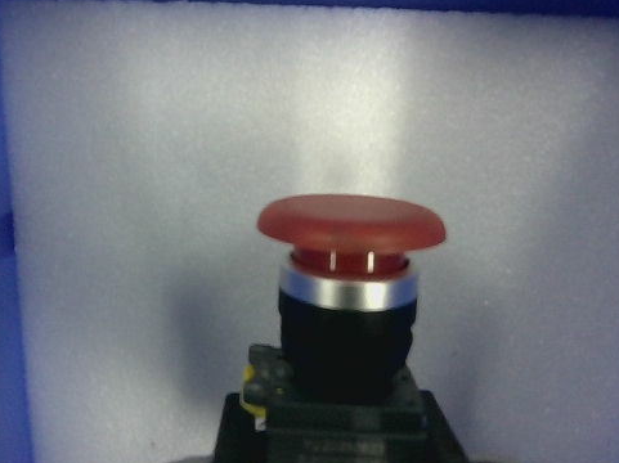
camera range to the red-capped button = 12.2 cm.
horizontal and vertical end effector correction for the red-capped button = Right by 0.3 cm, up by 5.7 cm.
